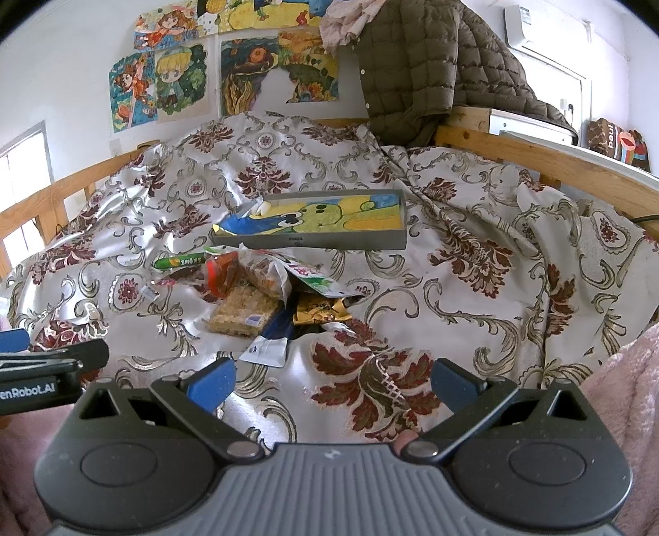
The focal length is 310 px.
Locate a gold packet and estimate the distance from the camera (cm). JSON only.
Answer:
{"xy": [321, 309], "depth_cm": 34.3}

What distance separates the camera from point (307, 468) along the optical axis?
0.165 ft

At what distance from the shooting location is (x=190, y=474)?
0.145ft

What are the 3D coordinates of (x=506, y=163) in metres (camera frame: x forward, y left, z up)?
(0.575, -0.395, 0.281)

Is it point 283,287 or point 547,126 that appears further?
point 547,126

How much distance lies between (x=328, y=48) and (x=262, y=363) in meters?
1.266

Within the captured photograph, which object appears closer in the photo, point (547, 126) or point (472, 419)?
point (472, 419)

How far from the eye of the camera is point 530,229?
16.41 inches

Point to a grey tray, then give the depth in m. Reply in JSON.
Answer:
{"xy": [313, 243], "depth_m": 0.501}

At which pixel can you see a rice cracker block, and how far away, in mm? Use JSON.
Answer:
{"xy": [245, 311], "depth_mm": 360}

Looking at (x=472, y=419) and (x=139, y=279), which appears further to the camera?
(x=139, y=279)

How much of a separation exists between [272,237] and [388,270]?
0.203 m

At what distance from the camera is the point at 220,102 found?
3.642ft

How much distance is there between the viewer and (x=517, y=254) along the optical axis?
422mm

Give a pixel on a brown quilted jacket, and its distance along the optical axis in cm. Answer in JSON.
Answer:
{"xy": [424, 66], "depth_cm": 72.3}

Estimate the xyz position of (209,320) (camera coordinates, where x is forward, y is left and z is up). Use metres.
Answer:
(0.348, 0.149, -0.042)

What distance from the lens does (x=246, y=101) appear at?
1133 millimetres

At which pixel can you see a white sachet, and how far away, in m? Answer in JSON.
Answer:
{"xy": [266, 351], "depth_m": 0.291}

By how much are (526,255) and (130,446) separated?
0.502 meters

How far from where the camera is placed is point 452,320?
13.46 inches

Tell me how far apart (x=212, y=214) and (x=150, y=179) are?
0.354 metres

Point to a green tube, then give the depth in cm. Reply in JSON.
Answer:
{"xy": [179, 261], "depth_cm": 47.0}

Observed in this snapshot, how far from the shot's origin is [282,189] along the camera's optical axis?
78.9 centimetres
